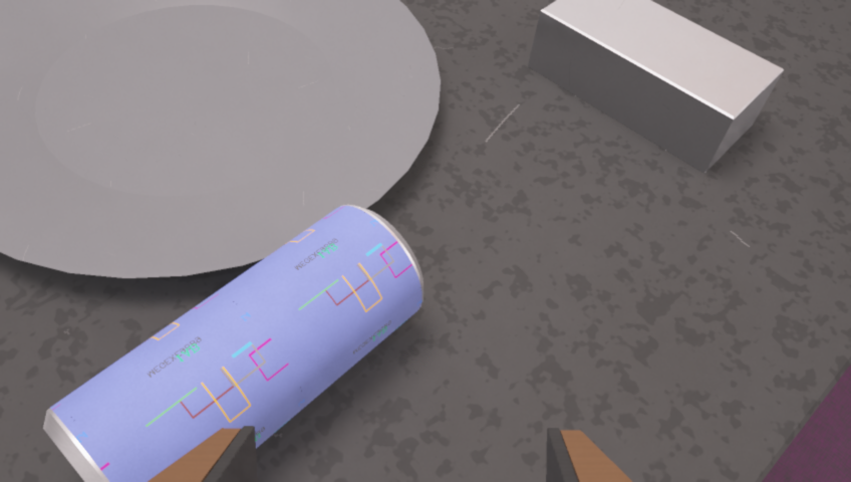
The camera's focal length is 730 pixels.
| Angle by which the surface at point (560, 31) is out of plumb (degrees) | 0 |
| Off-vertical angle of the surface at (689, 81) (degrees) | 90 |
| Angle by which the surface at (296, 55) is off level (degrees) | 0 |
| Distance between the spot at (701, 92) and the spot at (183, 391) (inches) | 11.0 |
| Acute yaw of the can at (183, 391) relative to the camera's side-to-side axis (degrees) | 47 |
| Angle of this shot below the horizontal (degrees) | 51 |
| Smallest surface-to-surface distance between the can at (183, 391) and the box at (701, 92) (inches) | 6.8 |
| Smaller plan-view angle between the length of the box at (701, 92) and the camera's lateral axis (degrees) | 43 |
